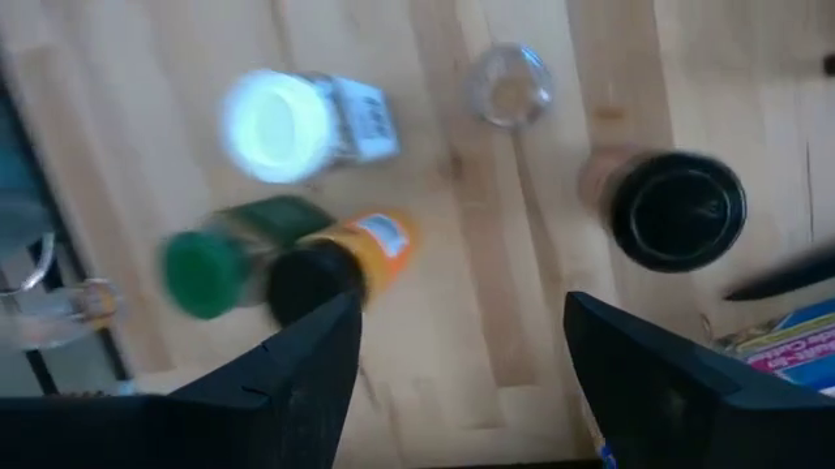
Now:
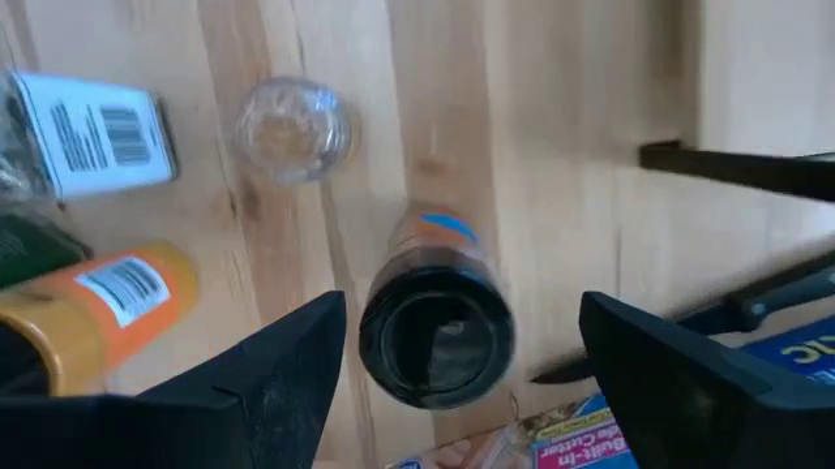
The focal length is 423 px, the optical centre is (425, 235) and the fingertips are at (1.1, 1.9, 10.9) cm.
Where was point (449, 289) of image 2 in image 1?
[684, 169]
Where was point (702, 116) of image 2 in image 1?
out of view
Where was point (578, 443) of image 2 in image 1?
[787, 349]
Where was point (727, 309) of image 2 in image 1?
out of view
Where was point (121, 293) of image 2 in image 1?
[384, 235]
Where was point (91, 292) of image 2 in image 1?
[369, 232]
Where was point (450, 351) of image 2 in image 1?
[689, 219]
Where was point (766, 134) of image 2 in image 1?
out of view
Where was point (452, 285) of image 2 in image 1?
[687, 165]
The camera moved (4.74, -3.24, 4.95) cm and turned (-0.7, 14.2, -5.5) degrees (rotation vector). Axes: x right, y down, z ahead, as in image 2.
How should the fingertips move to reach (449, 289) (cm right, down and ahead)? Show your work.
In image 1: (684, 169)
Lens distortion: small
With the camera's turn undone = (684, 169) rotated by (0.7, -14.2, 5.5) degrees = (562, 189)
Shift in x = 562 - 449 = 113 px
Pixels from centre = 562 - 425 = 137 px
Depth = (focal length * move right - pixels from centre * move ahead) / shift = (423 * 4.74 - 137 * 4.95) / 113 = (2005.02 - 678.15) / 113 = 1326.87 / 113 = 11.7 cm
Right of the camera = (x - centre x) * depth / focal length = (449 - 425) * 11.7 / 423 = 0.7 cm
Down from the camera = (y - centre y) * depth / focal length = (289 - 235) * 11.7 / 423 = 1.5 cm
Offset = (right, down, depth) - fingertips = (0.7, 1.5, 11.7) - (1.1, 1.9, 10.9) = (-0.4, -0.4, 0.8) cm
Is that point where the fingertips would close? maybe
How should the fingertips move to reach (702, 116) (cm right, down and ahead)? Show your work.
In image 1: out of view, so can't triangulate
Depth: about 16.1 cm
Right of the camera: about 10.7 cm
Down from the camera: about -4.6 cm
Offset = (right, down, depth) - fingertips = (10.7, -4.6, 16.1) - (1.1, 1.9, 10.9) = (9.6, -6.5, 5.2) cm
Is that point where the fingertips would close? no
